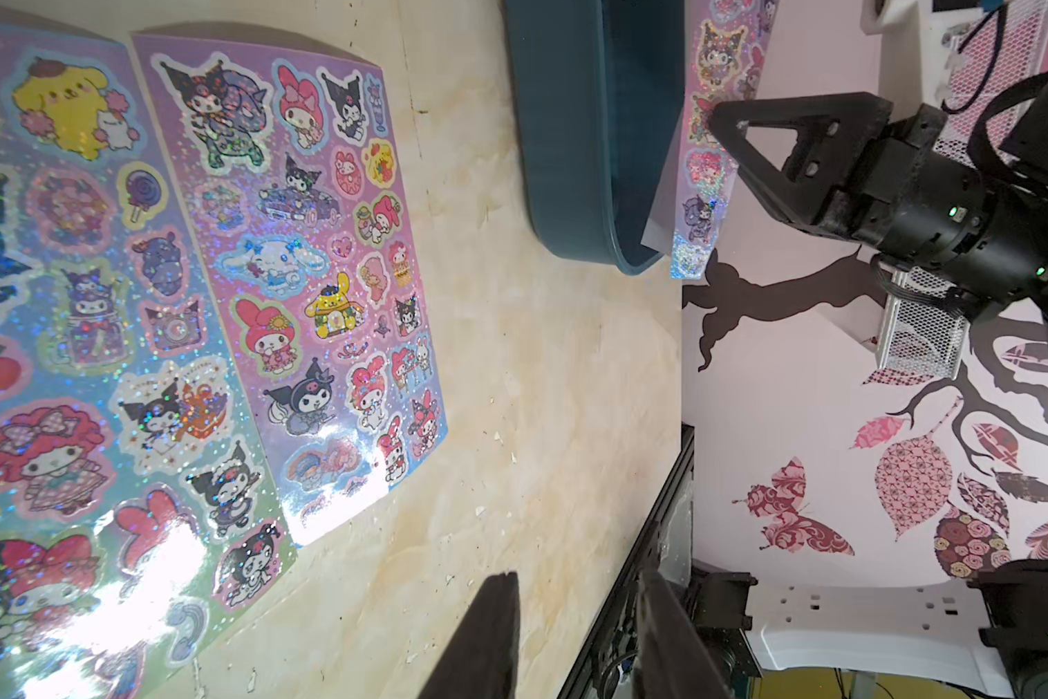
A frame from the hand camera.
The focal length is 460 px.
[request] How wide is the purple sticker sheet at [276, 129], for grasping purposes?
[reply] approx. 3.3in
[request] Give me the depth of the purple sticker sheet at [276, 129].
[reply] approx. 6.2in
